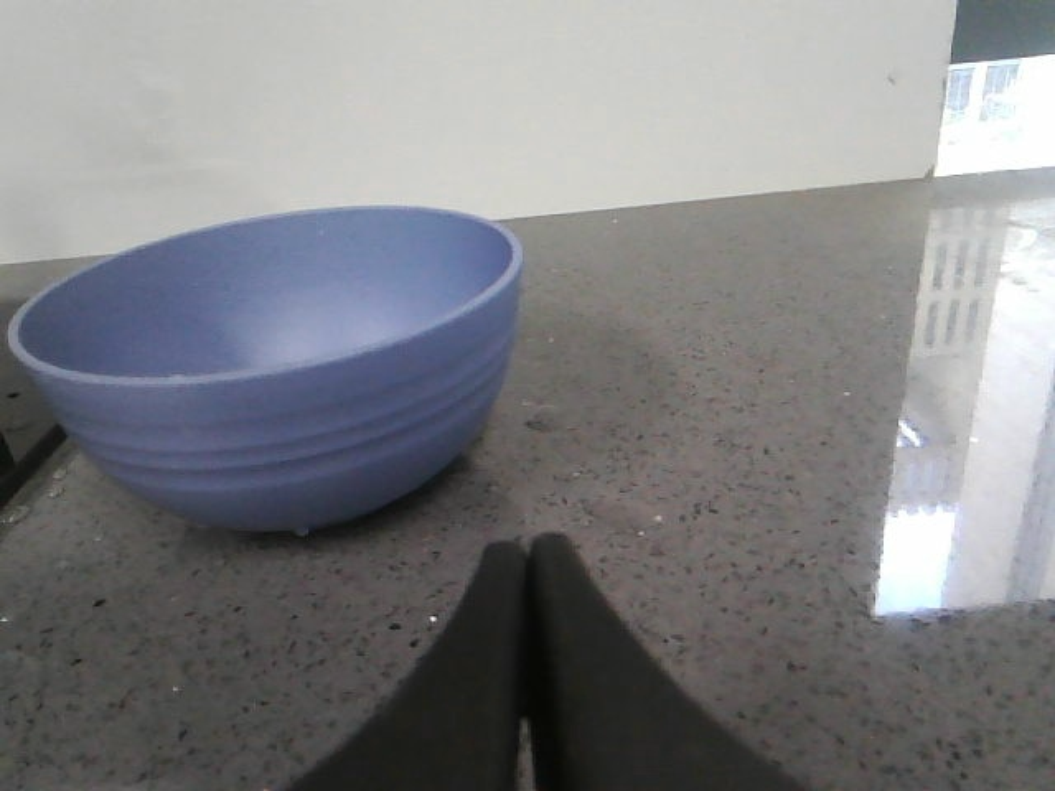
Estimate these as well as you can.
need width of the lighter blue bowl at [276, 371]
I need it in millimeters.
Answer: 123mm.
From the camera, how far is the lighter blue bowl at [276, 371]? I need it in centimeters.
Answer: 18.5cm.
